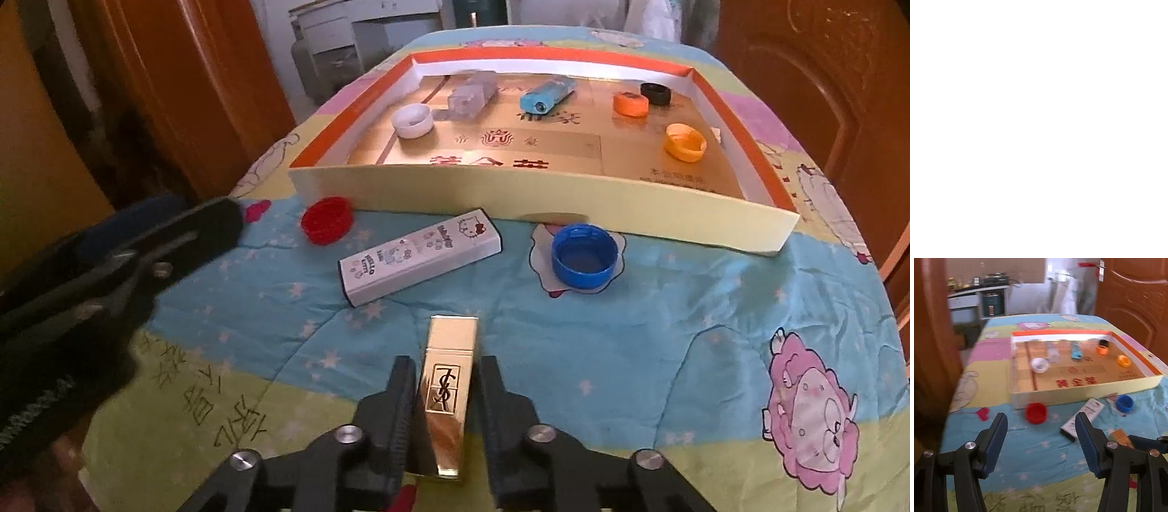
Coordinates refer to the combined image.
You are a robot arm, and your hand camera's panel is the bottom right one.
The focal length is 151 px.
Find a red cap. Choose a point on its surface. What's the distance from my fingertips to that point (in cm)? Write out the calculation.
Where the fingertips would meet: pixel (1042, 415), depth: about 13.1 cm
Red cap: pixel (1035, 413), depth: about 20.1 cm
Forward = object depth - fingertip depth = 20.1 - 13.1 = 7.0 cm
Right of the fingertips: about -0.9 cm
Down from the fingertips: about 1.5 cm
Total distance = sqrt(forward^2 + right^2 + down^2) = sqrt(7.0^2 + (-0.9)^2 + 1.5^2) = 7.2 cm
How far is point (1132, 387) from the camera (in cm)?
23.4
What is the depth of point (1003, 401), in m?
0.223
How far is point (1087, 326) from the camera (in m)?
0.536
